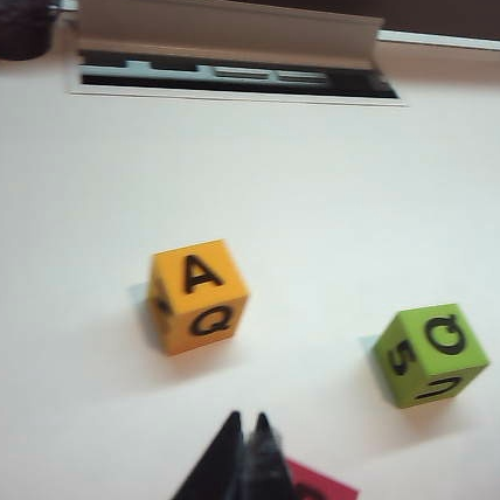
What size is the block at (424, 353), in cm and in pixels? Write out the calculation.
Physical size ~ 7.0 cm
Opposite edges: (384, 372), (473, 332)
Apparent size = sqrt((473 - 384)**2 + (372 - 332)**2) = 98 px
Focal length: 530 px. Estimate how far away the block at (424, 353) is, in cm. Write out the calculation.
Distance = focal length * physical size / apparent size = 530 * 7.0 / 98 = 37.9 cm
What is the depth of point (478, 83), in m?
0.766
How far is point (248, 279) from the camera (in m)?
0.419
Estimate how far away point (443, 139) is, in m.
0.637
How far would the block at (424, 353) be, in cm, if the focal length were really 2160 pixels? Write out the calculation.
Distance = focal length * physical size / apparent size = 2160 * 7.0 / 98 = 154.3 cm
